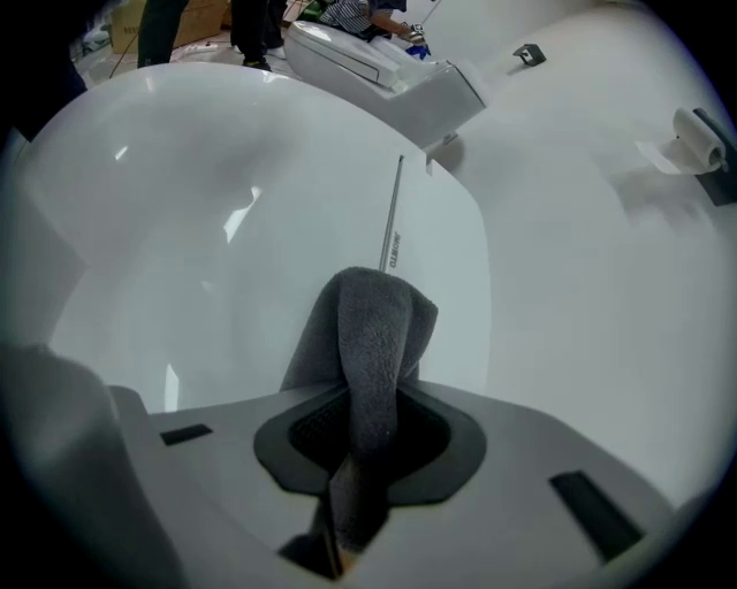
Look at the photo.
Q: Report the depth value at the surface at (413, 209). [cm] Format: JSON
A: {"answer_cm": 16.4}
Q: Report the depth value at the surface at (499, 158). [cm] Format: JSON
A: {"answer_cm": 40.2}
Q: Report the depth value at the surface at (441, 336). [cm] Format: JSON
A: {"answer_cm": 15.8}
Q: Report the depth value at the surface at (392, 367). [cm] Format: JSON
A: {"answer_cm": 9.3}
